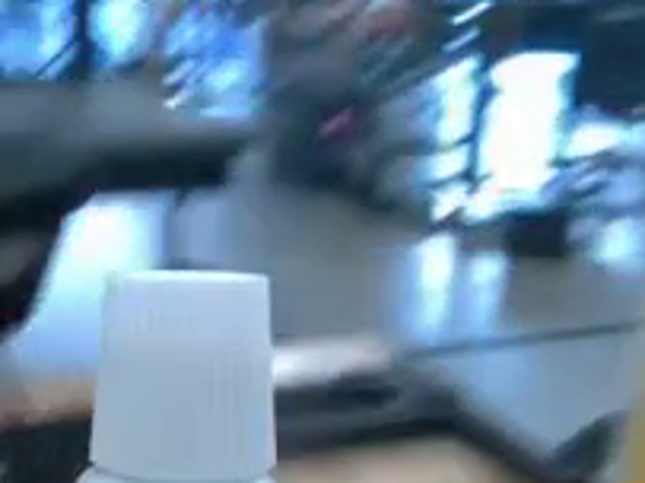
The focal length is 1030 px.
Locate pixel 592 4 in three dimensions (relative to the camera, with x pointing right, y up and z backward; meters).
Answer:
(1.031, 0.922, -4.604)

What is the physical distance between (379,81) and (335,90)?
18.9cm

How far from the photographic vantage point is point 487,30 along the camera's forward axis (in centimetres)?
465.1

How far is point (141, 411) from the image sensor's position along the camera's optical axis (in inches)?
3.44

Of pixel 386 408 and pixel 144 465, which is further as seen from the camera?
pixel 386 408

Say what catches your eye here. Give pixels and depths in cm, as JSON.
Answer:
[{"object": "white cap", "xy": [185, 373], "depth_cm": 8.8}]

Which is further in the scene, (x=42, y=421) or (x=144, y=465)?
(x=42, y=421)

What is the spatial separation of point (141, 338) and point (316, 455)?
0.591 metres

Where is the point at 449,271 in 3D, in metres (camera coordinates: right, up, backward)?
(0.462, -0.126, -4.164)

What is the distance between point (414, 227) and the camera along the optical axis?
15.272ft

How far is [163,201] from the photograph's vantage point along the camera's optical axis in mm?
1090

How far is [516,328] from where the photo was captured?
3637 millimetres

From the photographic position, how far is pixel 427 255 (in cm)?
430.5

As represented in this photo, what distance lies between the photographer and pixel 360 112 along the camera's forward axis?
4748 millimetres

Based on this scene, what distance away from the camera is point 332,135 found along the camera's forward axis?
476.8 centimetres

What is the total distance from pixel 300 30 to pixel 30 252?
14.992 feet

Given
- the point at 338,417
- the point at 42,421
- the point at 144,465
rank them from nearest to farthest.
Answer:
the point at 144,465 < the point at 42,421 < the point at 338,417

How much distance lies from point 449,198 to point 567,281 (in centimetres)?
75.6
